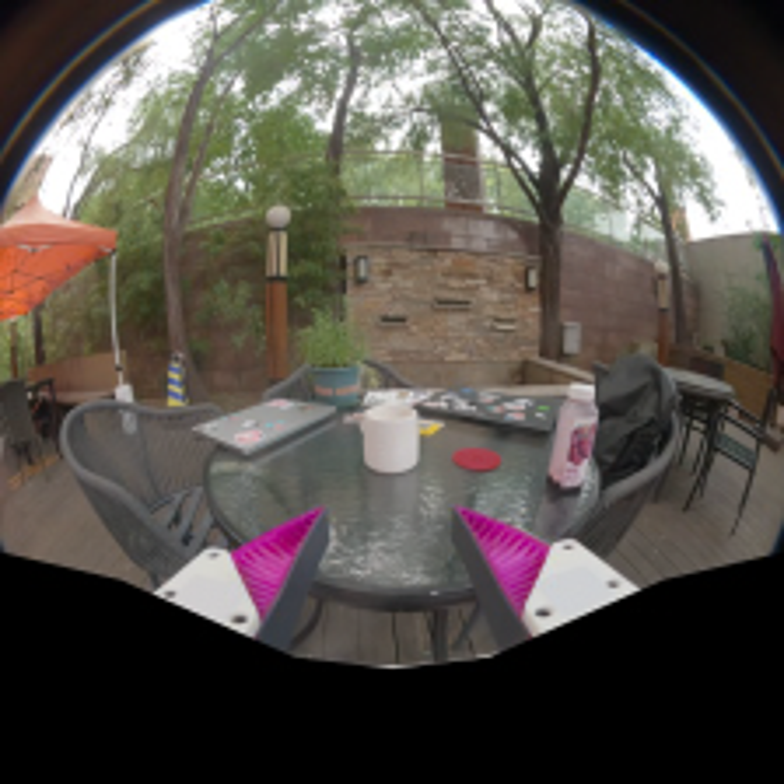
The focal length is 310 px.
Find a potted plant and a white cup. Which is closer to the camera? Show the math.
Potted plant: pixel (334, 348), depth ≈ 82.0 cm
White cup: pixel (390, 435), depth ≈ 48.1 cm
Depths: 48.1 < 82.0
Answer: white cup
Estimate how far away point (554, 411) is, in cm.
71.1
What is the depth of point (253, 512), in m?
0.36
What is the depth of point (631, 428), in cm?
55.8
